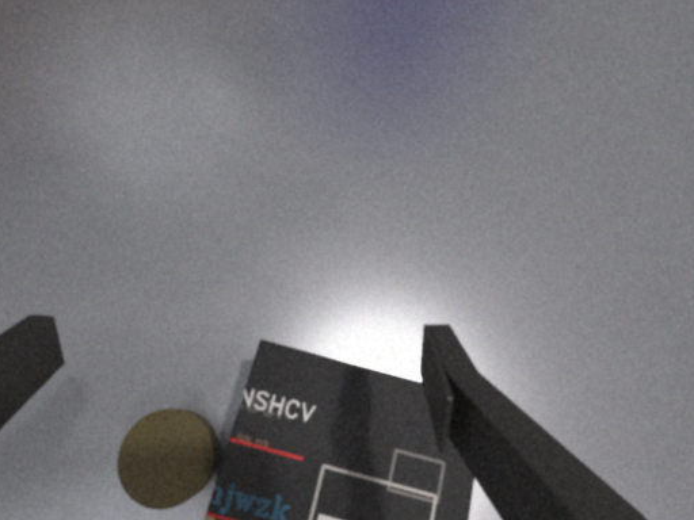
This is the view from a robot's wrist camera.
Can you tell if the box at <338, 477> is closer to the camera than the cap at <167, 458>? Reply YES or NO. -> YES.
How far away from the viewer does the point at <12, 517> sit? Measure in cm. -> About 19.8 centimeters.
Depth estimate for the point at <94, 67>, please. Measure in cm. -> About 27.3 centimeters.
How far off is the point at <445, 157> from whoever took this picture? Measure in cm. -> About 27.2 centimeters.
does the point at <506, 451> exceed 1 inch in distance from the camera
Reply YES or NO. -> YES.
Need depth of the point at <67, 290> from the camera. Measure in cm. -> About 23.0 centimeters.
